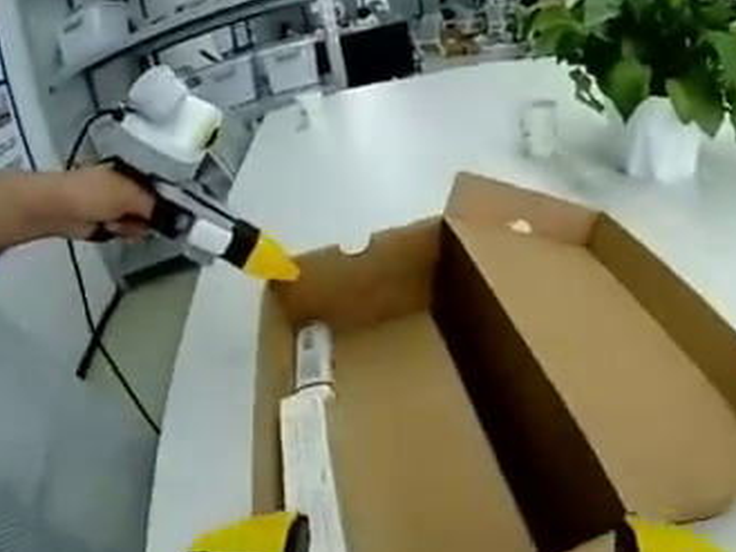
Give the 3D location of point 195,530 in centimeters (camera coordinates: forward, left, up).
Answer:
(28.7, 13.1, -17.6)

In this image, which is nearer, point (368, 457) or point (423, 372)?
point (368, 457)

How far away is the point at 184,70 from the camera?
2246 millimetres

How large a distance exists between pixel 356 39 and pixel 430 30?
3.520 meters

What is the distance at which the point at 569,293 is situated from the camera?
1.035 ft

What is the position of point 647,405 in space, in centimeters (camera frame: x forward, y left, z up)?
(21.7, -15.0, -7.1)

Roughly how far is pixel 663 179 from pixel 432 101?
28.73 inches

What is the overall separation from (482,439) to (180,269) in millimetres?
2486

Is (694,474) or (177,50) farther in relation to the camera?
(177,50)

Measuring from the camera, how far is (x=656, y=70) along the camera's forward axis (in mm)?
451

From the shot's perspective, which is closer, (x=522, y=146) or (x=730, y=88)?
(x=730, y=88)

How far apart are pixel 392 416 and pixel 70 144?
2461mm

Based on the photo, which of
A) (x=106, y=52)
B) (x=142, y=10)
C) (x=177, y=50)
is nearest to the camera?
(x=106, y=52)

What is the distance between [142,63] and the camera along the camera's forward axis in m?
2.925

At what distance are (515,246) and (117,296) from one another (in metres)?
2.507

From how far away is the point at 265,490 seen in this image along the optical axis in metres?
0.217

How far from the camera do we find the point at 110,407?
0.358 metres

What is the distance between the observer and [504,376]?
0.948 ft

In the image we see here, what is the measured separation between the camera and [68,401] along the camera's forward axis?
1.047 feet

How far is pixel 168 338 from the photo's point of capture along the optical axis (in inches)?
76.72

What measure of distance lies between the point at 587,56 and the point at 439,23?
5.980 metres

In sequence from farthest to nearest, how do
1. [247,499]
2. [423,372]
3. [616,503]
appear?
1. [423,372]
2. [247,499]
3. [616,503]

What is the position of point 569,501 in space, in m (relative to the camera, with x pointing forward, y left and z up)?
(0.206, -0.099, -0.117)
